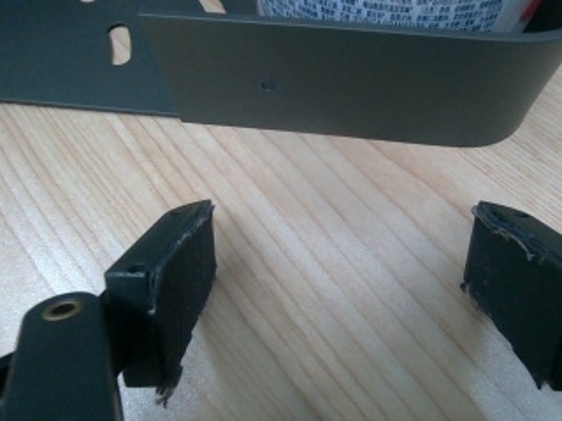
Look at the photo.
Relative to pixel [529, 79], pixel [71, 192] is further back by 0.9 in.
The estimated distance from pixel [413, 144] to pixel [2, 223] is 5.1 in.
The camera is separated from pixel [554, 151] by 4.7 in.
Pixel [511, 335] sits 2.8 in from the camera.
